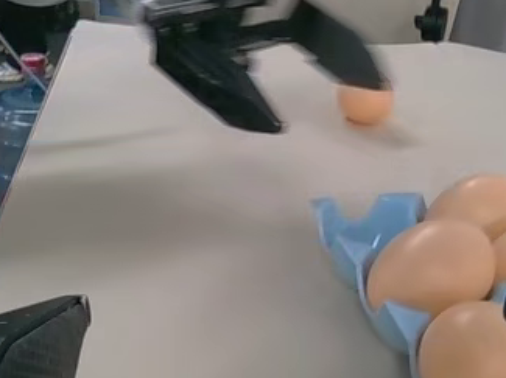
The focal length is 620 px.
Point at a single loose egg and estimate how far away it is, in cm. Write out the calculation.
Pixel: (366, 105)
Endpoints: (340, 106), (393, 106)
Span in pixels = 393 - 340 = 53 px
True span ≈ 3.9 cm
Distance from the camera = focal length * true span / span in pixels = 620 * 3.9 / 53 = 45.6 cm
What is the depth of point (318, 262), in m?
0.299
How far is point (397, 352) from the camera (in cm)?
25.2
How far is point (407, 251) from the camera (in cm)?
23.7
